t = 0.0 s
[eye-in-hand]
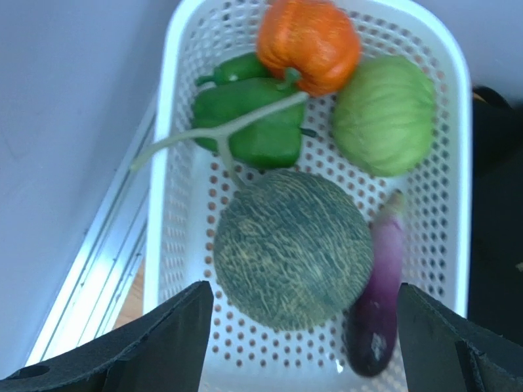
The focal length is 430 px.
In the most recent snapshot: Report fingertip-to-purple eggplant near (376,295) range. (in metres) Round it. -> 0.24 metres
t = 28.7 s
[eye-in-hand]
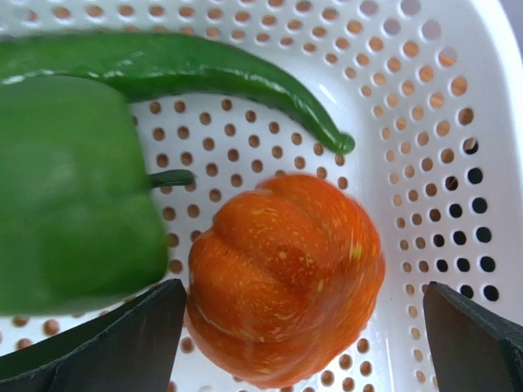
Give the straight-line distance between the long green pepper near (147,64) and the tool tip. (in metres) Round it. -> 0.10 metres
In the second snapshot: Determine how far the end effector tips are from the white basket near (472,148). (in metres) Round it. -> 0.09 metres
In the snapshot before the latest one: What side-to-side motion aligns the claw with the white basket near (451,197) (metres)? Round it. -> right 0.12 metres
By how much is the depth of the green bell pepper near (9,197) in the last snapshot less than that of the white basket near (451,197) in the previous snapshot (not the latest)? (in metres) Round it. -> 0.24 metres
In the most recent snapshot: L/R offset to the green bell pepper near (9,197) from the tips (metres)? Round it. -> left 0.08 metres
